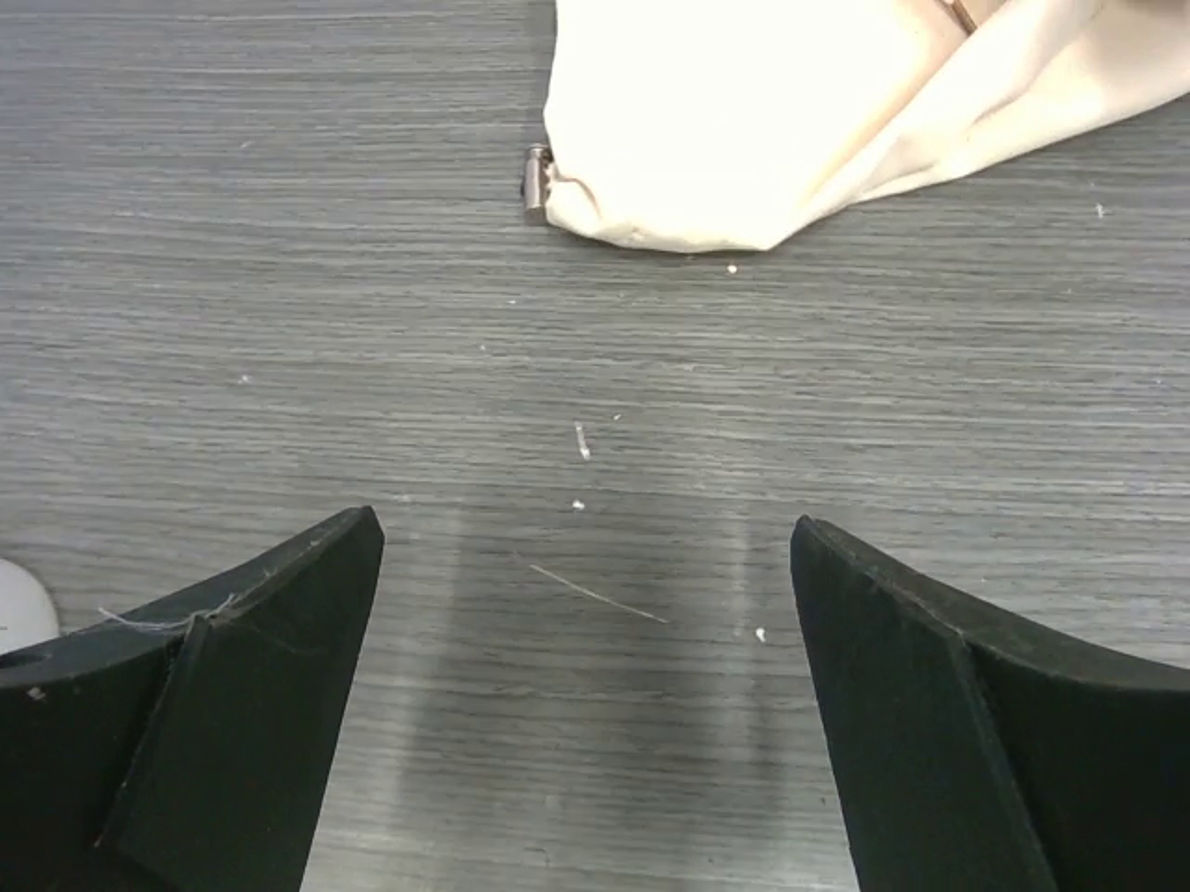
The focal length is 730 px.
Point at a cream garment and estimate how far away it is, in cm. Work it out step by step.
Position in the image: (713, 125)
Opposite edges: (547, 126), (1096, 126)
Size in the image = 1096 - 547 = 549 px
Actual size ~ 15.5 cm
Depth = focal length * actual size / size in the image = 730 * 15.5 / 549 = 20.6 cm
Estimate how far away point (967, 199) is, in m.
0.210
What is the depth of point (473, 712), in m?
0.174
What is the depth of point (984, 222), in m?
0.207
